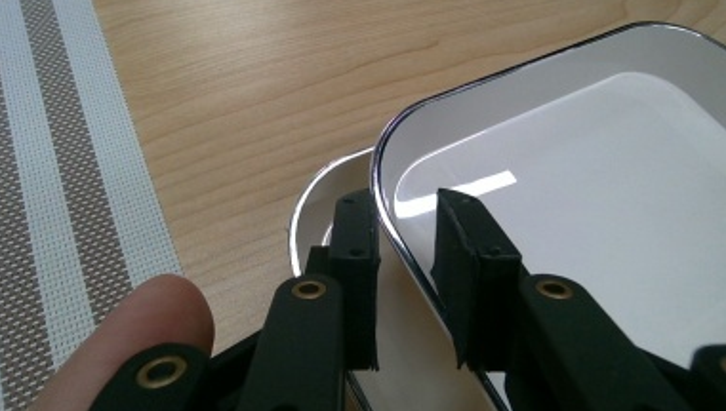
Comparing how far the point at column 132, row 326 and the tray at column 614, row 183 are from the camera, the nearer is the point at column 132, row 326.
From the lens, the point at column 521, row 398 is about 6.8 centimeters away.
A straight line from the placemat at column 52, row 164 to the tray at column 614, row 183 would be 19.4 centimeters long.
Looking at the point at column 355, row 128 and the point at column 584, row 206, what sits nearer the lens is the point at column 584, row 206.
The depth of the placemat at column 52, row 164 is 14.0 centimeters.
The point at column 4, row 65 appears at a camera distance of 15.7 centimeters.
